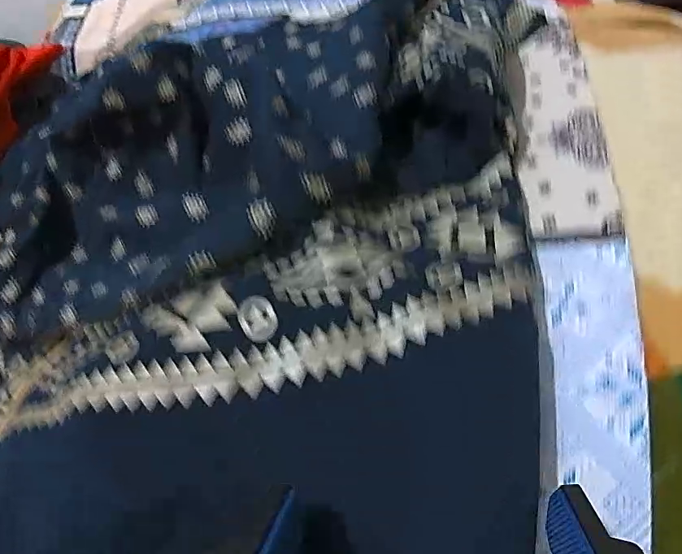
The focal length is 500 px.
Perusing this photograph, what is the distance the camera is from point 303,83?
0.844 feet

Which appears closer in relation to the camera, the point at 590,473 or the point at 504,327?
the point at 590,473

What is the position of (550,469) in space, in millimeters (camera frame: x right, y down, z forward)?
(59, 53, 125)

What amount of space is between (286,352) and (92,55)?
0.71m

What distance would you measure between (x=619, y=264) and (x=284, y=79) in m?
0.20

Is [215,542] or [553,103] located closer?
[215,542]

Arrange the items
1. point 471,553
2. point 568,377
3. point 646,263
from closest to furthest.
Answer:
point 471,553 → point 568,377 → point 646,263

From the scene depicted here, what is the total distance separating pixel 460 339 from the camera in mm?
149

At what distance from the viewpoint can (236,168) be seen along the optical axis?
0.23 m

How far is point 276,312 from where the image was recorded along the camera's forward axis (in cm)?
16.5

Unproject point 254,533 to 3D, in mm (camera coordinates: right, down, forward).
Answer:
(-19, 49, 88)

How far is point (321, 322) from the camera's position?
6.27 inches

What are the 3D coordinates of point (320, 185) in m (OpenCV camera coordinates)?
(-0.009, -0.038, 0.204)

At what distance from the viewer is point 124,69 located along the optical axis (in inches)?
9.02

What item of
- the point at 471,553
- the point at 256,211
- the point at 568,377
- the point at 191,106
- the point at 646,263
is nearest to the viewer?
the point at 471,553

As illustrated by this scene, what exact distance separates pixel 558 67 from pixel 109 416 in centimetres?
28.7

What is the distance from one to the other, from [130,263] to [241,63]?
123mm

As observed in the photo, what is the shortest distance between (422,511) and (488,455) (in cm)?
2.4

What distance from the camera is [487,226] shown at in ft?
0.61

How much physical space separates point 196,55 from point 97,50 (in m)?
0.54

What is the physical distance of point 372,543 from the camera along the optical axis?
4.34 inches

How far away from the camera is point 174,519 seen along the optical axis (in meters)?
0.12
